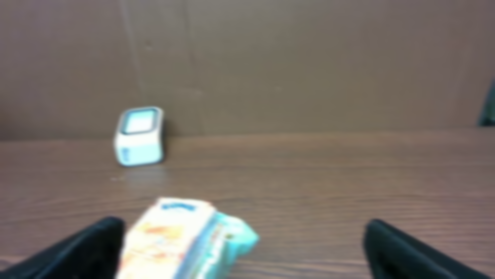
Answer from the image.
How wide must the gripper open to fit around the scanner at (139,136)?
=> Approx. 0.093 meters.
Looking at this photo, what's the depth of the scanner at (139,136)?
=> Approx. 0.507 meters.
